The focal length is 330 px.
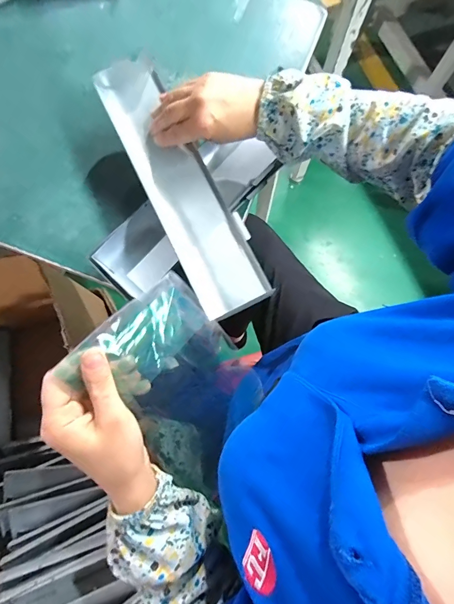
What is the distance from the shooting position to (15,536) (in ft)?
2.601

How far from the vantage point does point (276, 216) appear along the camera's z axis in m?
1.159

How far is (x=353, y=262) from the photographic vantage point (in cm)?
119.6

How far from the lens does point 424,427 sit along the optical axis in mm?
167

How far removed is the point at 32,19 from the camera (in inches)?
19.09

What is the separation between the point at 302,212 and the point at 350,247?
0.215 meters

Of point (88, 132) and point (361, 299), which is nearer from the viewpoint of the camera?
point (88, 132)

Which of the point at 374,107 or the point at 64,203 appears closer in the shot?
the point at 374,107

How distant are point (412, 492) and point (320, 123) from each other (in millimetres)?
320

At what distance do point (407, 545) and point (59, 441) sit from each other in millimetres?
220

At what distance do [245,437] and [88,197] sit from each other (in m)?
0.345

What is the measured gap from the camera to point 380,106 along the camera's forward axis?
31.2 centimetres

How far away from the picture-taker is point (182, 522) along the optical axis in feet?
0.879

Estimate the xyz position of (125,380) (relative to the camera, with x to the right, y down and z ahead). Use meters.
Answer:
(-0.090, 0.070, 0.297)

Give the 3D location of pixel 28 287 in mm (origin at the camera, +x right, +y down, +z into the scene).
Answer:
(-495, -35, 828)

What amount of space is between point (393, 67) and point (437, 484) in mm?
1747

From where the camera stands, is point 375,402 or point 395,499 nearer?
point 395,499

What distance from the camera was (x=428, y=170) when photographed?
12.53 inches

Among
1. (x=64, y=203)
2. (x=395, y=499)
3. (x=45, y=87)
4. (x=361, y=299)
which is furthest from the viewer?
(x=361, y=299)

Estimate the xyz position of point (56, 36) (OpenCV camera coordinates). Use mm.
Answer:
(-250, -388, 485)

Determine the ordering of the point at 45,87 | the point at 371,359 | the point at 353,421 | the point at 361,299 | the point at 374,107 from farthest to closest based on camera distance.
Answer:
1. the point at 361,299
2. the point at 45,87
3. the point at 374,107
4. the point at 371,359
5. the point at 353,421

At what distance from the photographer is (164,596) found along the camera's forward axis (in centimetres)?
26.0

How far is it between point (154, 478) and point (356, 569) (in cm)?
19.0
